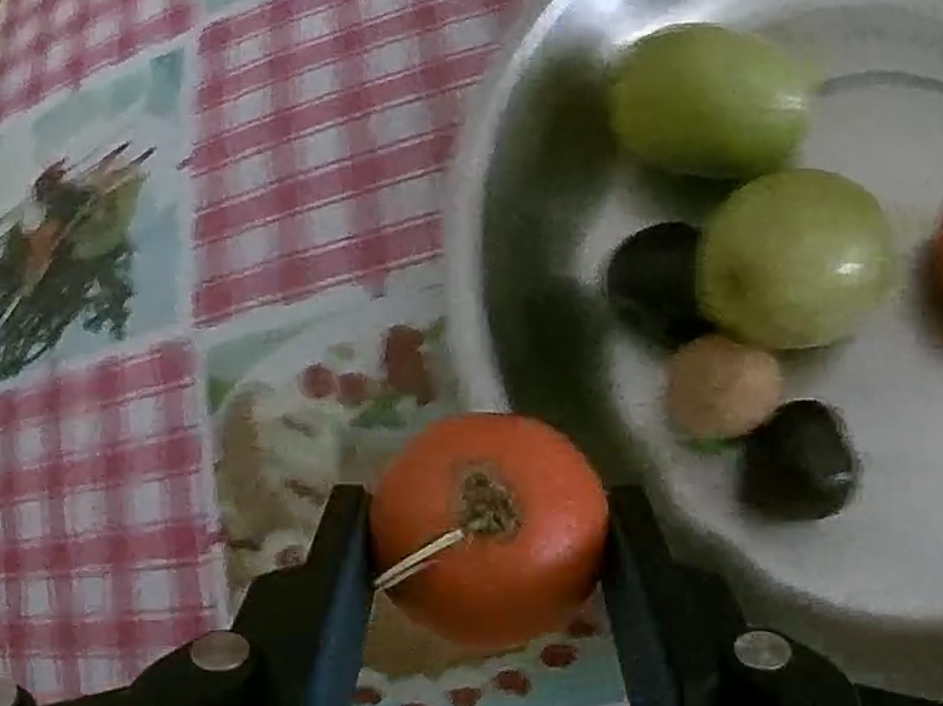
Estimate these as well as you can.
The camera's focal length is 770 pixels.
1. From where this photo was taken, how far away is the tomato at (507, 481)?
104 millimeters
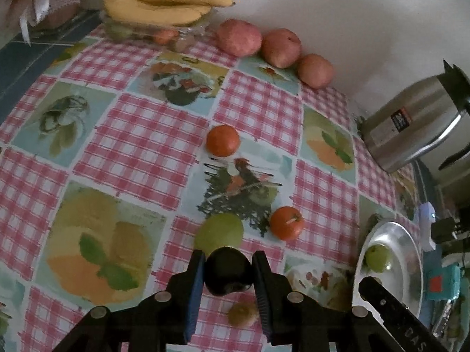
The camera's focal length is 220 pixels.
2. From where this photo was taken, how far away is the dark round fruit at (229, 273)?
103 millimeters
